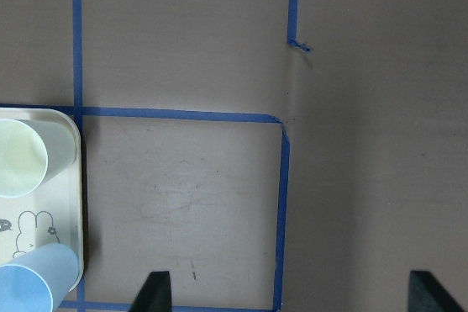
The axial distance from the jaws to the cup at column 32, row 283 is 28 cm.
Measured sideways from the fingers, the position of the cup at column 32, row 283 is 29 cm left.
